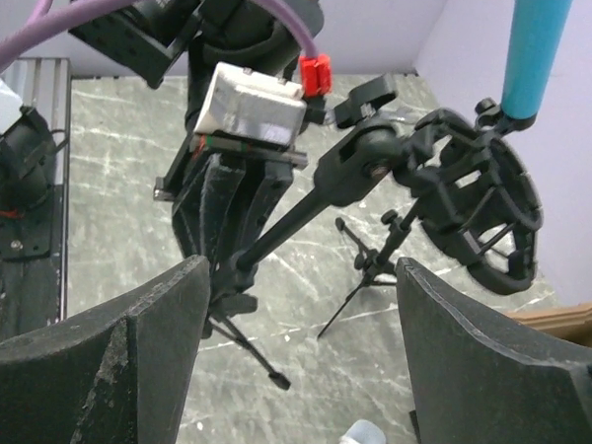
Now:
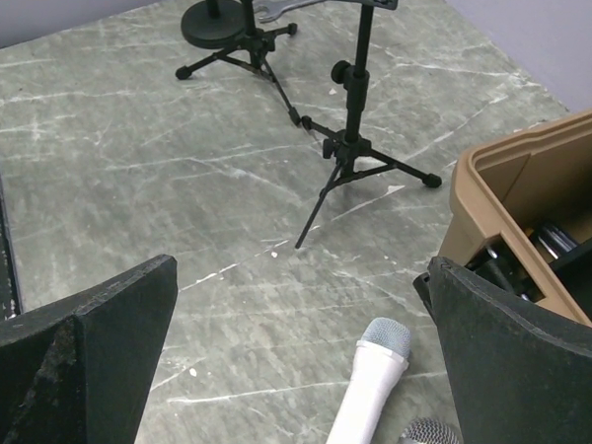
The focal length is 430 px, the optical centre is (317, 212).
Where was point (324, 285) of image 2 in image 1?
[322, 376]
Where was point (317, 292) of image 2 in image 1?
[315, 381]
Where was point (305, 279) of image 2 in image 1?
[308, 367]
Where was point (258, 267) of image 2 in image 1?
[271, 346]
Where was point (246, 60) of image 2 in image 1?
hidden
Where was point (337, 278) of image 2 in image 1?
[334, 373]
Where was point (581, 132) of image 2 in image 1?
[553, 324]
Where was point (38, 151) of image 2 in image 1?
[105, 185]
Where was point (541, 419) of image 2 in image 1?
on the gripper
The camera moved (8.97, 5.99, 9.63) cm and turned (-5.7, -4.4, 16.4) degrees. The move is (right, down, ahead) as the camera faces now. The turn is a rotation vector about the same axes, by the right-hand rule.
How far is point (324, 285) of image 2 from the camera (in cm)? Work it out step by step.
Match in image 1: (322, 376)
Lens distortion: small
With the camera's turn undone = (322, 376) rotated by (5.7, 4.4, -16.4) degrees = (393, 318)
Shift in x = 393 − 324 = 69 px
Pixels from centre = 393 − 317 = 76 px
Depth = (focal length × move right − pixels from centre × move ahead) / shift = (430 × 8.97 − 76 × 9.63) / 69 = (3857.1 − 731.88) / 69 = 3125.22 / 69 = 45.3 cm
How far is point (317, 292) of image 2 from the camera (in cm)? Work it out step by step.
Match in image 1: (315, 381)
Lens distortion: small
With the camera's turn undone = (315, 381) rotated by (5.7, 4.4, -16.4) degrees = (388, 324)
Shift in x = 388 − 317 = 71 px
Pixels from centre = 388 − 317 = 71 px
Depth = (focal length × move right − pixels from centre × move ahead) / shift = (430 × 8.97 − 71 × 9.63) / 71 = (3857.1 − 683.73) / 71 = 3173.37 / 71 = 44.7 cm
